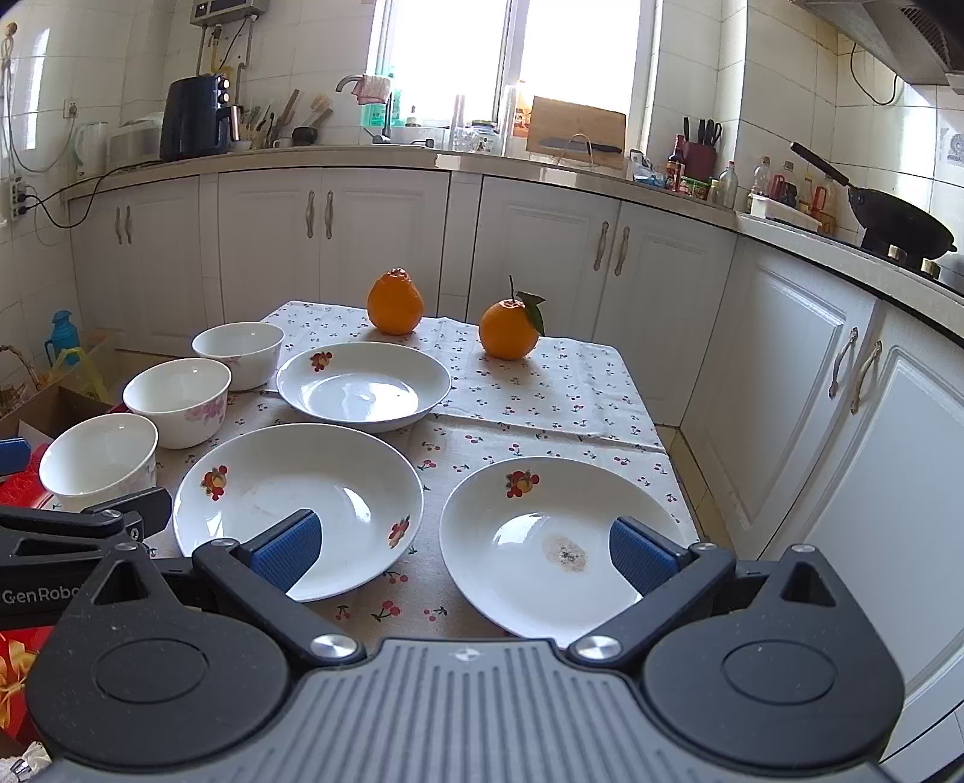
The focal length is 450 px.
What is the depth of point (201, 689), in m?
0.041
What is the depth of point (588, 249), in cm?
116.8
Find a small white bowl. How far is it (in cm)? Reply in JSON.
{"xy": [102, 461], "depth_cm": 28.8}
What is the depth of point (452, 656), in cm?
5.5
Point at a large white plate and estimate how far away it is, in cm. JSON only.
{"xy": [369, 387], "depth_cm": 49.8}
